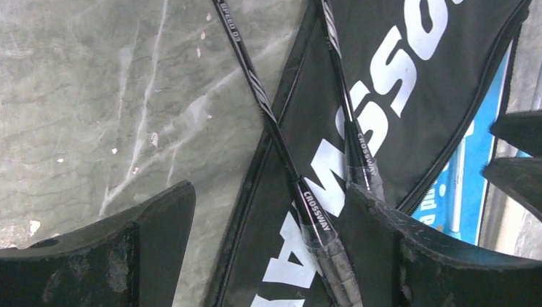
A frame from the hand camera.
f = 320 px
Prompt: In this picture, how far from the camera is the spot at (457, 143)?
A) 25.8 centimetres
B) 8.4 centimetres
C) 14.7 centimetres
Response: A) 25.8 centimetres

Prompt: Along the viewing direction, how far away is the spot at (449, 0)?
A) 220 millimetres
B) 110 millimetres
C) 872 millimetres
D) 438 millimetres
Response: A) 220 millimetres

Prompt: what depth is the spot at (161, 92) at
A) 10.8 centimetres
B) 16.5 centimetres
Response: B) 16.5 centimetres

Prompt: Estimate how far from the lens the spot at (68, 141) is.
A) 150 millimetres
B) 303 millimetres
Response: A) 150 millimetres

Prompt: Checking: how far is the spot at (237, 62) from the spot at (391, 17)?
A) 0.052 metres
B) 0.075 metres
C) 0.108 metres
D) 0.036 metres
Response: C) 0.108 metres

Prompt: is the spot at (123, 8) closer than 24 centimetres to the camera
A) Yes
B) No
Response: A) Yes

